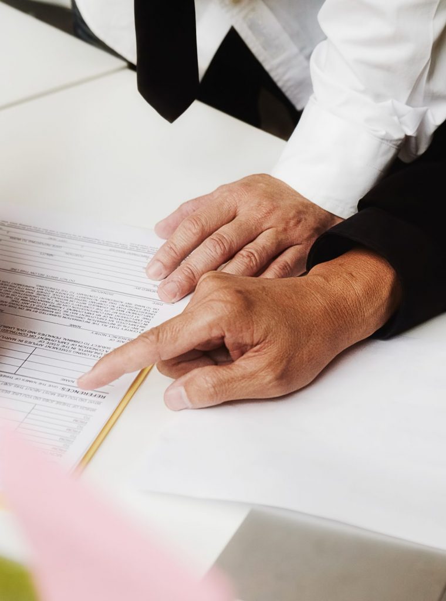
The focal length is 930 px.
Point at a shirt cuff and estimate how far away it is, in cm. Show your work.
Position in the image: (333, 160)
Edge pixels: (286, 148), (384, 172)
Span in pixels = √((384 − 286)² + (172 − 148)²) = 101 px
Physical span ≈ 8.5 cm
Depth = focal length × physical span / span in pixels = 930 × 8.5 / 101 = 78.3 cm
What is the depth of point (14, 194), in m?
0.789
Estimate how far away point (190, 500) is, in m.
0.544
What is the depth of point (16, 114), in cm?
90.8
